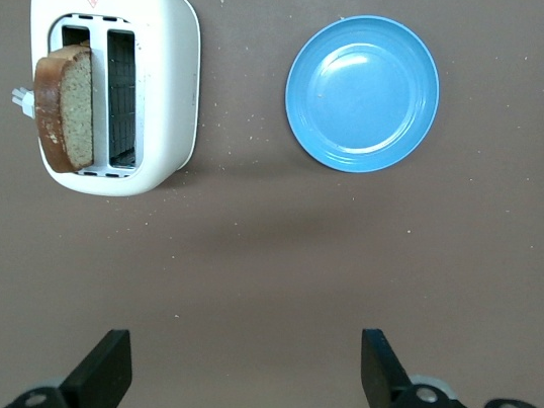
**To come at the brown crust from its side facing away from the gripper, should you approach it from its right or left, in the camera's view?**
left

**Which direction, left or right, do you sweep the brown crust to get it closer to the gripper, as the camera sees it?**
right

